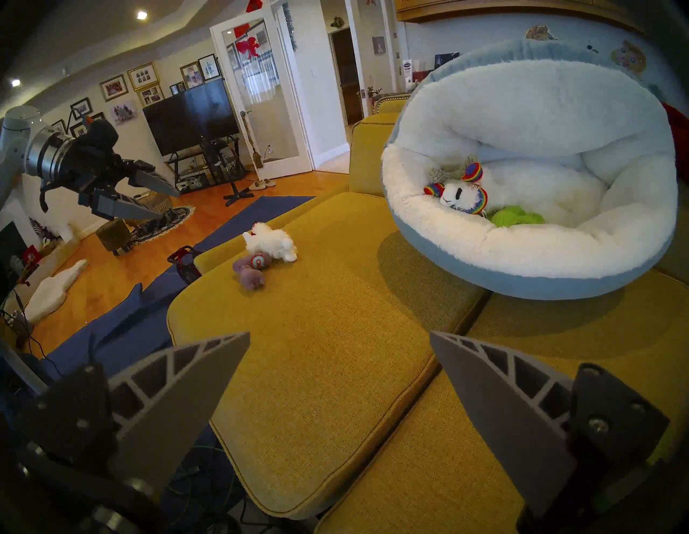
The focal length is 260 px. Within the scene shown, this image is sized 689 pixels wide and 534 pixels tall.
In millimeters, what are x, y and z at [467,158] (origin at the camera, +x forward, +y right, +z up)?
(485, 247, 204)

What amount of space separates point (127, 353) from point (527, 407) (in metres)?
1.972

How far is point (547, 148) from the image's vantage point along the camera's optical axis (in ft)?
1.204

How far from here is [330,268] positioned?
1.794 ft

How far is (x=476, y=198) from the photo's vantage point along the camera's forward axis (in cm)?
37.7

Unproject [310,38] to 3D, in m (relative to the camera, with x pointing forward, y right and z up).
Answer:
(2.921, -0.369, 2.838)

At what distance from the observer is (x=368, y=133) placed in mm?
875

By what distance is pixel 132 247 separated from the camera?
276.1 centimetres

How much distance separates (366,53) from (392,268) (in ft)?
5.684

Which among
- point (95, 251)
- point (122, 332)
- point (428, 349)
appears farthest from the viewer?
point (95, 251)

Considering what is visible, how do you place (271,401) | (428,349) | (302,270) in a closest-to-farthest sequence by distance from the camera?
1. (271,401)
2. (428,349)
3. (302,270)

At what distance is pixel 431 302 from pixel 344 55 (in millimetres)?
4990

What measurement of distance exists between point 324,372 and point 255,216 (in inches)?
93.73

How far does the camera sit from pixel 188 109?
354.4 centimetres

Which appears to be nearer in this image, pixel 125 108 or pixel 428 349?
pixel 428 349

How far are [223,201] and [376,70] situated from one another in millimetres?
2438

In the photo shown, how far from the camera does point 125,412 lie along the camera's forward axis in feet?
0.182

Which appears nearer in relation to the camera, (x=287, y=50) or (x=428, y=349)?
(x=428, y=349)

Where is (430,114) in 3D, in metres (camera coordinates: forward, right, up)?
(0.400, 0.146, 0.241)

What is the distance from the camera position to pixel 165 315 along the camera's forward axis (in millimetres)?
1615

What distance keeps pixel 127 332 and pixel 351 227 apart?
5.898 feet

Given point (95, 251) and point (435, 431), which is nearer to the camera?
point (435, 431)

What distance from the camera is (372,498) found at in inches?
9.91
